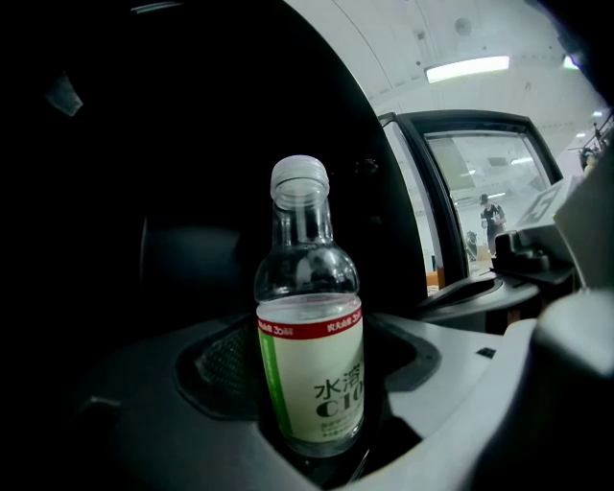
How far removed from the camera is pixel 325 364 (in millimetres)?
51

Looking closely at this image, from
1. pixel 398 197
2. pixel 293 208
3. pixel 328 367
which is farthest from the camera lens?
pixel 398 197

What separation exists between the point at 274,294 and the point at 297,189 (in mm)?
59

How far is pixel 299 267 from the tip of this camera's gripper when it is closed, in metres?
0.06

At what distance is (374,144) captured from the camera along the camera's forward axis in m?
0.21

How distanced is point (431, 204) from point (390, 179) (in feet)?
0.24

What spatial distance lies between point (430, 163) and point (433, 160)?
0.062ft

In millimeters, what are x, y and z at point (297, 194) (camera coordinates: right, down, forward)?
(-6, -29, 81)

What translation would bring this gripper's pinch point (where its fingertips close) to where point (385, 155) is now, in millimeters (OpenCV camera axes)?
(118, -199, 92)

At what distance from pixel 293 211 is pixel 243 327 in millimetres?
68

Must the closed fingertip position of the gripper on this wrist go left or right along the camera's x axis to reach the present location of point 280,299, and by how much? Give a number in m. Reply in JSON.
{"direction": "left", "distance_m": 0.021}

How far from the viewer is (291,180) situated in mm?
81

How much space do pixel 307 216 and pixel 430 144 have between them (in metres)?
0.29

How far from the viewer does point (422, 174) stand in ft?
0.56

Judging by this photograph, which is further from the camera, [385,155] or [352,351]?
[385,155]

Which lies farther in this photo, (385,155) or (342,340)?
(385,155)

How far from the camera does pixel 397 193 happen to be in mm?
197

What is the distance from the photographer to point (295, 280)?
64 mm

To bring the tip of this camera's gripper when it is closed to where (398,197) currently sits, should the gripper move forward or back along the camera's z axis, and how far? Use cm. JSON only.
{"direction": "forward", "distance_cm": 8.7}

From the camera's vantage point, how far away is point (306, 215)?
79 millimetres

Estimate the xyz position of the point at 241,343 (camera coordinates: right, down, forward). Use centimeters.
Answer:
(-3.4, 5.0, 6.0)

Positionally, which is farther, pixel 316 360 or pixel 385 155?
pixel 385 155

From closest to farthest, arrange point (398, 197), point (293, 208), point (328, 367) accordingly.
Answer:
point (328, 367)
point (293, 208)
point (398, 197)

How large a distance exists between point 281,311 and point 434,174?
0.26 m

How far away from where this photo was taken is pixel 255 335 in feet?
0.24

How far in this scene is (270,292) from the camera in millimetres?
67

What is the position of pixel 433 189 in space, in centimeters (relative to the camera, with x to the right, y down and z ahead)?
(17.6, -7.8, 16.2)
